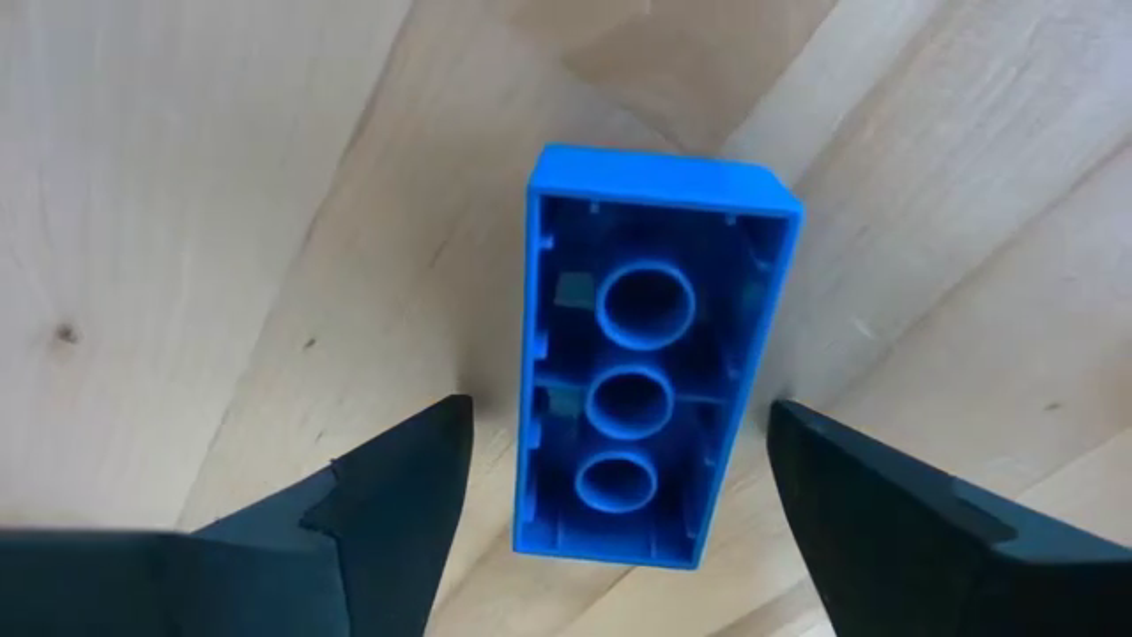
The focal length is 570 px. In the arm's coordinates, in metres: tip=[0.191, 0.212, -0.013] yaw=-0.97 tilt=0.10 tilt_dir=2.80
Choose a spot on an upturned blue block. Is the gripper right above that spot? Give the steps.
Upturned blue block: at (653, 383)
Where the gripper would land: (624, 422)
Offset right in the picture ≈ 0.005 m
Offset up in the picture ≈ 0.017 m
Picture right, in the arm's axes = (cos(yaw), sin(yaw)) = (cos(-0.97), sin(-0.97)) = (0.565, -0.825)
Picture up, in the arm's axes = (-sin(yaw), cos(yaw)) = (0.825, 0.565)
Move = offset right × picture right + offset up × picture up = 0.005 × (0.565, -0.825) + 0.017 × (0.825, 0.565) = (0.017, 0.005) m
Target = tip + move = (0.191, 0.212) + (0.017, 0.005) = (0.208, 0.217) m
Length of the move = √(0.017² + 0.005²) = 0.018 m
Lined up (within 0.02 m)? 0.018 < 0.02, so yes
